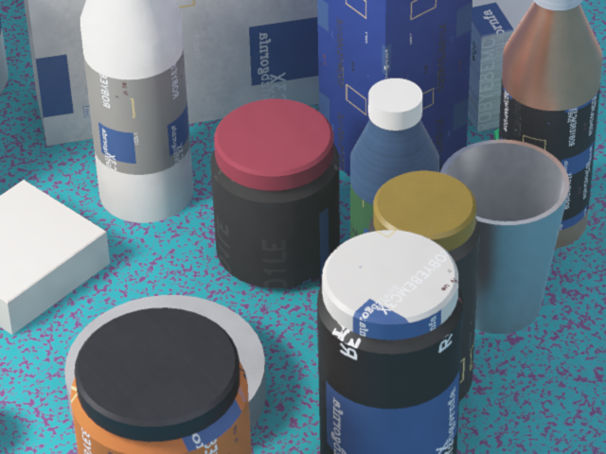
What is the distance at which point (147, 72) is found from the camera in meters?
1.278

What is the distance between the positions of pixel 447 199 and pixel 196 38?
0.941ft

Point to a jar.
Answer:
(276, 193)

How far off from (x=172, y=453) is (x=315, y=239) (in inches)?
10.31

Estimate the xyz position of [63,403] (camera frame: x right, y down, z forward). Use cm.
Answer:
(-13.8, 10.2, 124.5)

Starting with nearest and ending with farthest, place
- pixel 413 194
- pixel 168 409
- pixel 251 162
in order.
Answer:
1. pixel 168 409
2. pixel 413 194
3. pixel 251 162

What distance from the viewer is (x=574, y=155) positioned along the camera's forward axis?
1.284 meters

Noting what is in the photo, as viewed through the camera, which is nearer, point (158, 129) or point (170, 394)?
point (170, 394)

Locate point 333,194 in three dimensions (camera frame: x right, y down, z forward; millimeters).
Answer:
(18, -19, 1281)

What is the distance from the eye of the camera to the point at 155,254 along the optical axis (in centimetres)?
133.5

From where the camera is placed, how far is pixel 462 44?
4.353ft

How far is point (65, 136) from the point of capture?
55.57 inches

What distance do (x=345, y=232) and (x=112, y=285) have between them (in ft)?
0.490

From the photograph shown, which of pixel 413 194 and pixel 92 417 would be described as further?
pixel 413 194

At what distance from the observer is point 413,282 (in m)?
1.096

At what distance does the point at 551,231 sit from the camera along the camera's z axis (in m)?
1.226

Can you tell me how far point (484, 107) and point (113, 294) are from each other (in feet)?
0.910

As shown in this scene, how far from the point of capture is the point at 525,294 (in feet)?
4.119
